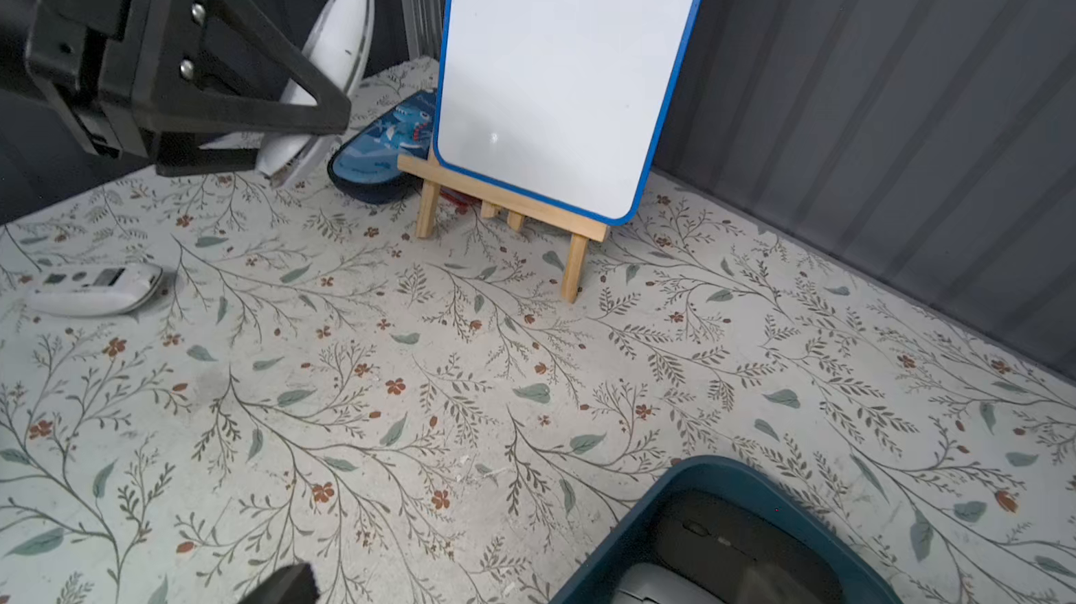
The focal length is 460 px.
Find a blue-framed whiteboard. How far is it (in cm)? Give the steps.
Position in the image: (569, 14)
Endpoints: (446, 9), (676, 77)
Size in pixels = √((676 − 446)² + (77 − 9)²) = 240 px
True size ≈ 20.8 cm
Depth = focal length × true size ÷ size in pixels = 460 × 20.8 ÷ 240 = 39.9 cm
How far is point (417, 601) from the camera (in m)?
0.309
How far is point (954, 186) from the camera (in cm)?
45.3
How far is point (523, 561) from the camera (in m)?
0.327
